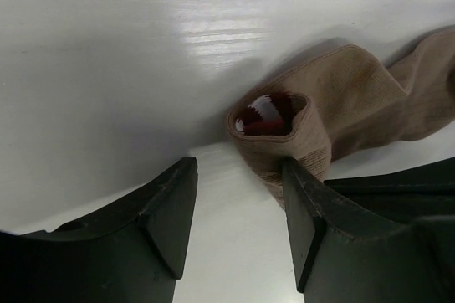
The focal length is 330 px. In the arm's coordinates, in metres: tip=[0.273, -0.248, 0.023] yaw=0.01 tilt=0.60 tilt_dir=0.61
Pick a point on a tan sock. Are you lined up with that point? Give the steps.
Tan sock: pixel (354, 105)
Where the gripper would land if it went straight down: (226, 148)
Error right in the image ≈ 0.070 m
Error up in the image ≈ 0.009 m
Image right, in the arm's axes = (cos(yaw), sin(yaw)) = (cos(0.01), sin(0.01)) = (1.000, 0.010)
Image up, in the arm's axes = (-sin(yaw), cos(yaw)) = (-0.010, 1.000)
Move = error right * image right + error up * image up = 0.070 * (1.000, 0.010) + 0.009 * (-0.010, 1.000) = (0.070, 0.010) m
New position = tip + move = (0.273, -0.248) + (0.070, 0.010) = (0.343, -0.238) m
Length of the move = sqrt(0.070^2 + 0.010^2) = 0.071 m
Lined up (within 0.02 m)? 0.071 >= 0.02, so no
